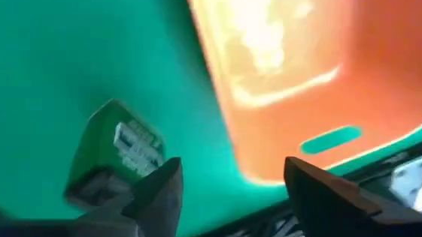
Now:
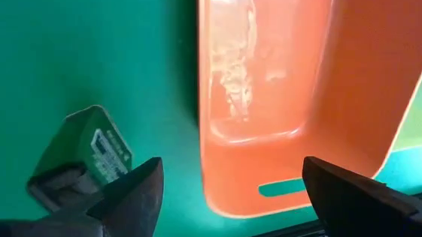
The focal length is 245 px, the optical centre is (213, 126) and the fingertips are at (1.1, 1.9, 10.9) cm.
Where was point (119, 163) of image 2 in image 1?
[151, 151]
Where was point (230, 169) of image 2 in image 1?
[265, 132]
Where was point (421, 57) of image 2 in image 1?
out of view
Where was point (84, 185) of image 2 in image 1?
[115, 185]
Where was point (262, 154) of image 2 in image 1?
[300, 106]
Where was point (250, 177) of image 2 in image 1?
[290, 135]
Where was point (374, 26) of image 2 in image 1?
out of view
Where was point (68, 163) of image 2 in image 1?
[95, 168]
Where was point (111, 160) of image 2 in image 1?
[141, 151]
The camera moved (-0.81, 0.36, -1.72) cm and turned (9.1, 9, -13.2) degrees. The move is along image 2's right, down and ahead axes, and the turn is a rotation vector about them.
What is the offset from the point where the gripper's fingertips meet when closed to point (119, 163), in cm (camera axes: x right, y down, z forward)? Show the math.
In image 1: (151, 151)
Lens distortion: small
Without the rotation = (151, 151) rotated by (-9.1, -9, 13.2) degrees = (97, 173)
Disparity in x = 97 - 119 = -22 px
Pixels from centre = 97 - 213 = -116 px
Depth = (focal length * move right - pixels from centre * move ahead) / disparity = (245 * (-0.81) - (-116) * (-1.72)) / (-22) = (-198.45 - 199.52) / (-22) = -397.97 / (-22) = 18.1 cm
Right of the camera = (x - centre x) * depth / focal length = (119 - 213) * 18.1 / 245 = -6.9 cm
Down from the camera = (y - centre y) * depth / focal length = (163 - 126) * 18.1 / 245 = 2.7 cm
From the fingertips = (right, down, depth) - fingertips = (-6.9, 2.7, 18.1) - (1.1, 1.9, 10.9) = (-8.0, 0.8, 7.2) cm
Between the fingers? no
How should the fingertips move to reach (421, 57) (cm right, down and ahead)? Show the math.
In image 1: out of view, so can't triangulate
Estimated depth: about 15.4 cm
Right of the camera = (x - centre x) * depth / focal length = (421 - 213) * 15.4 / 245 = 13.1 cm
Down from the camera = (y - centre y) * depth / focal length = (57 - 126) * 15.4 / 245 = -4.3 cm
From the fingertips = (right, down, depth) - fingertips = (13.1, -4.3, 15.4) - (1.1, 1.9, 10.9) = (12.0, -6.2, 4.5) cm
Between the fingers? no
